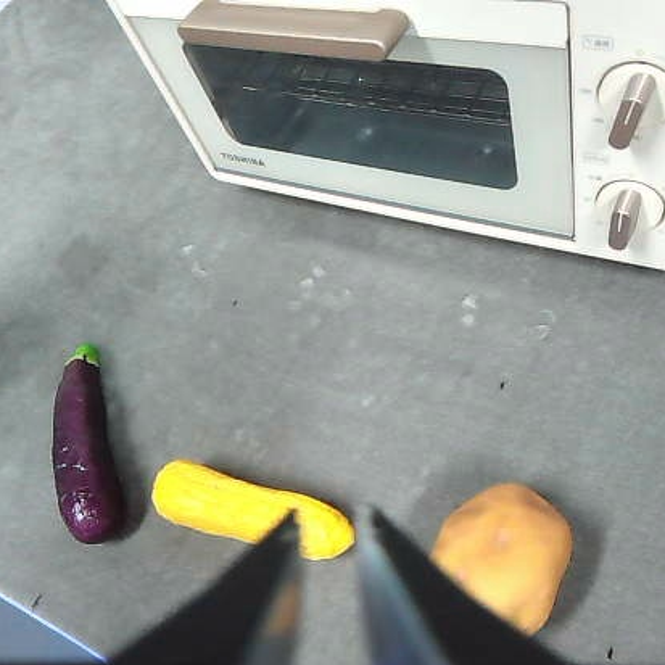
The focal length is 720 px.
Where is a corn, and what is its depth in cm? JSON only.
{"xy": [232, 504], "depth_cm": 43.1}
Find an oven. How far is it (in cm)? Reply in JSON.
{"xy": [482, 113], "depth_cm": 40.2}
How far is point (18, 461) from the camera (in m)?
0.54
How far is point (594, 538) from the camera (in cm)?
39.8
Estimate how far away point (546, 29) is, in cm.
33.2
